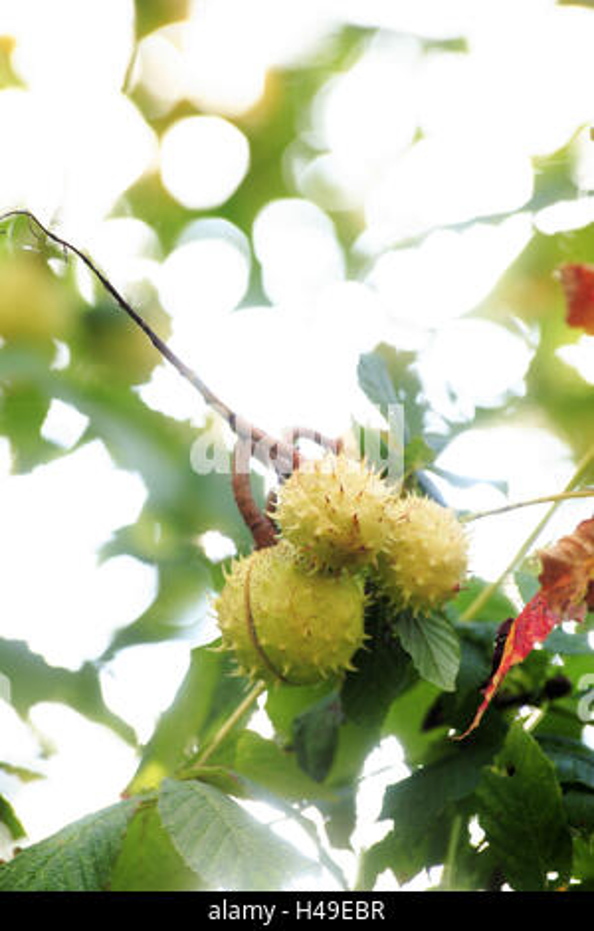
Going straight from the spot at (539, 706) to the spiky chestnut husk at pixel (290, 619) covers 14.8 centimetres.
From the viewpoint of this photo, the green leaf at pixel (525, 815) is 55.2 centimetres away.
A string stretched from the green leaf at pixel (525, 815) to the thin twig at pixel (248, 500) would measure 15.9 centimetres.
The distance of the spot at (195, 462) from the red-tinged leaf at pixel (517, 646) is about 26.0 centimetres.
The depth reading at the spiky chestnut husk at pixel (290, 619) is 57.4 centimetres.
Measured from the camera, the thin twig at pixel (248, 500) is 59.9 centimetres away.
